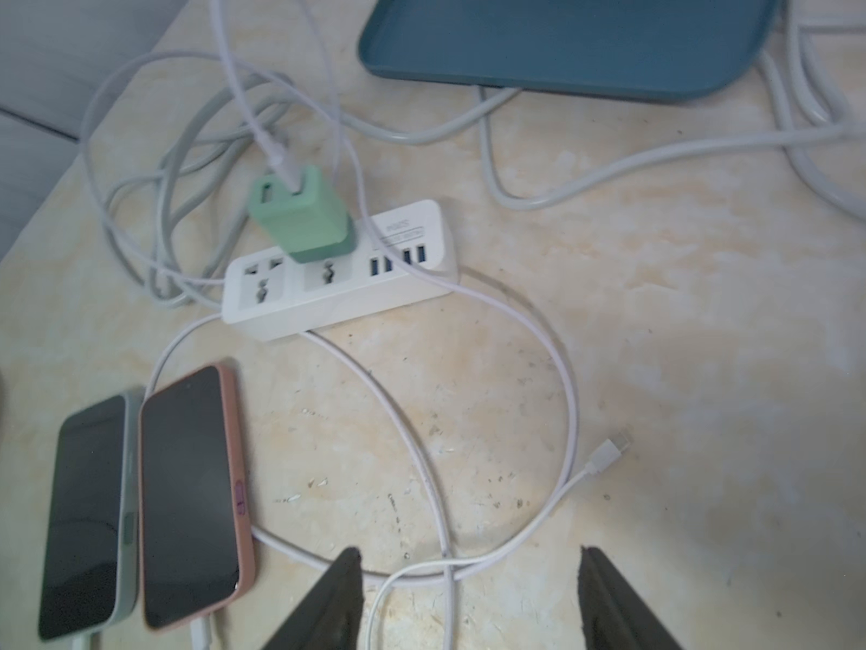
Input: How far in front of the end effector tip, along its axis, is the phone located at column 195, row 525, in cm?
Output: 9.5cm
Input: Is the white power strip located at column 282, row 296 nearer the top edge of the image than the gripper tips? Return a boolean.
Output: true
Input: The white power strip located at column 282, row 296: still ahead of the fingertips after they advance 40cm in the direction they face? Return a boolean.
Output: false
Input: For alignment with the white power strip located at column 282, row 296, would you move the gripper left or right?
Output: left
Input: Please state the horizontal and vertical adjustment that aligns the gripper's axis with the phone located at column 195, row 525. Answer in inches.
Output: 7.1in to the left, then 4.6in down
